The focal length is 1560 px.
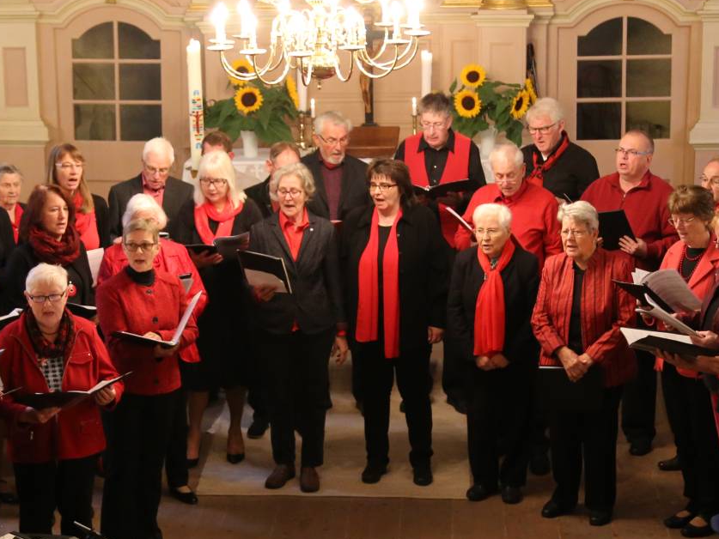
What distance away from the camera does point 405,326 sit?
6816 millimetres

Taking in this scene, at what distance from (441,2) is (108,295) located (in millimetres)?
4988

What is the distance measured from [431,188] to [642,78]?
371 centimetres

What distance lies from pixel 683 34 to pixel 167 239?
5.17 metres

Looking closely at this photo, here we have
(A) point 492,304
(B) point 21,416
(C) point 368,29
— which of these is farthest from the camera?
(C) point 368,29

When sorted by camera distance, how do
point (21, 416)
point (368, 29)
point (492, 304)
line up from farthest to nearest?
point (368, 29) → point (492, 304) → point (21, 416)

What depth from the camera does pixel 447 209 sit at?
7574 millimetres

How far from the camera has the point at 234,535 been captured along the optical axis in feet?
21.2

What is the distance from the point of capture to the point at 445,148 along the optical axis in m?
7.91

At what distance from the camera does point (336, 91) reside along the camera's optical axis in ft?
34.3

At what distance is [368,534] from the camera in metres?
6.48

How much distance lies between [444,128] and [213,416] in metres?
1.85

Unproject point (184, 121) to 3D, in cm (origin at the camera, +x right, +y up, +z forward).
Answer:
(-122, 103, 1078)

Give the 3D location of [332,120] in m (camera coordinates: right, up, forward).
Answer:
(-0.13, 0.71, 7.46)

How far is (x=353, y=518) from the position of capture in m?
6.64

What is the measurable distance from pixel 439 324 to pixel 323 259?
0.63 meters

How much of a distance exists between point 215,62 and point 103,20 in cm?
99

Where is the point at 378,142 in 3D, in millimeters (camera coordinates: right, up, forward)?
(120, 812, 9993)

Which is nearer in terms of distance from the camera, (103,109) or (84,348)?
(84,348)

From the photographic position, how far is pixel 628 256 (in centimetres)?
662

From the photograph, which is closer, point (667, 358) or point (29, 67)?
point (667, 358)

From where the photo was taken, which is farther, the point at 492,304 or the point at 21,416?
the point at 492,304

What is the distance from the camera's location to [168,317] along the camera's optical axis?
6140 mm
